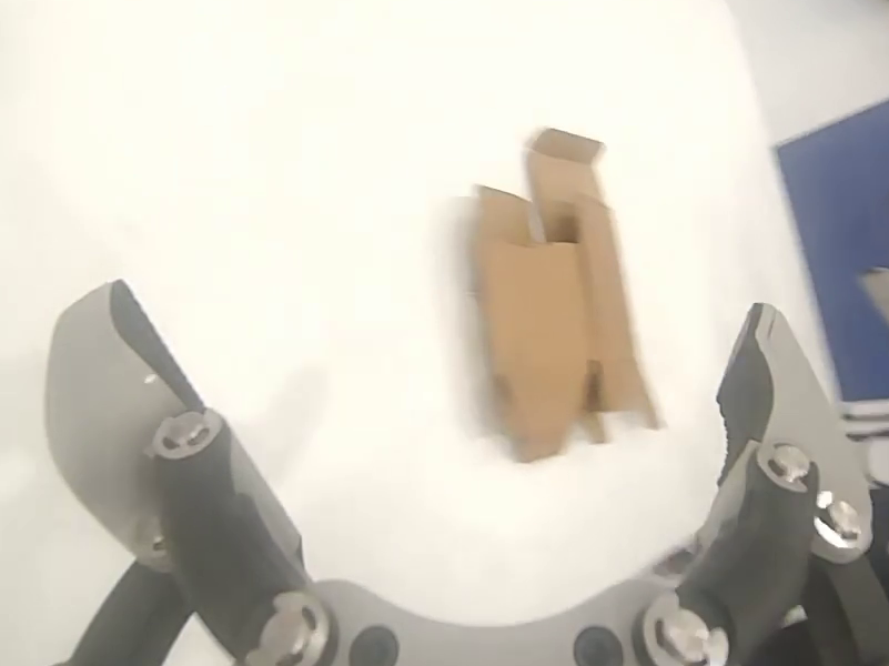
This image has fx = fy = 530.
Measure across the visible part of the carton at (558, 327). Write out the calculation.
True size ≈ 19.3 cm
Edge pixels: (525, 167), (581, 433)
Apparent size = √((581 − 525)² + (433 − 167)²) = 272 px
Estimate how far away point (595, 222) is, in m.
0.412
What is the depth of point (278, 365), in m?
0.253
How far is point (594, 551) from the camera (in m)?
0.345
